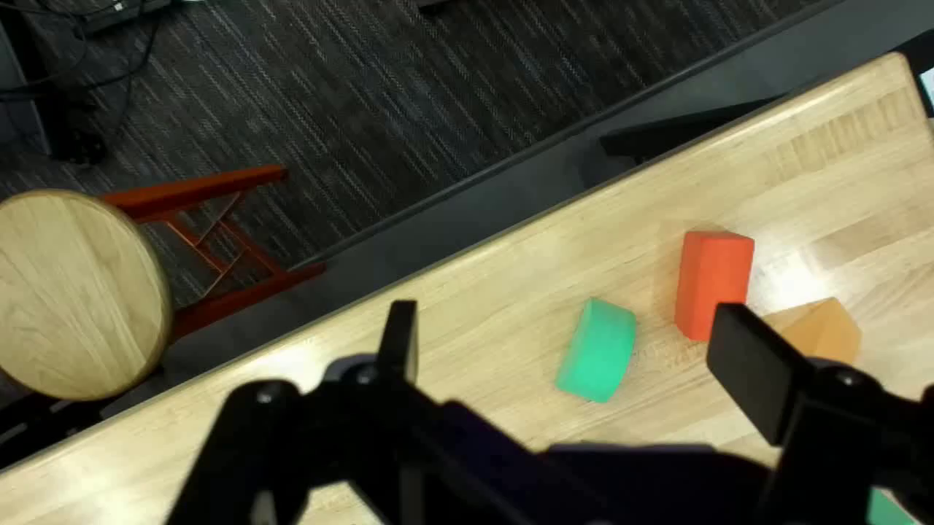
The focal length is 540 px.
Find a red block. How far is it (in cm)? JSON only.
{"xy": [713, 281], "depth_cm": 37.9}
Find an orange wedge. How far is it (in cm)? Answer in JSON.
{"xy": [824, 332], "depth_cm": 39.9}
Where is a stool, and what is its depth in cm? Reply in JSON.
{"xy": [80, 292], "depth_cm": 80.5}
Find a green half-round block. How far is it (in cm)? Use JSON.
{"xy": [598, 351], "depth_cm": 39.6}
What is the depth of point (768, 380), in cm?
13.1
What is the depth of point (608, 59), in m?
1.339
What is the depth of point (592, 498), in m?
0.073
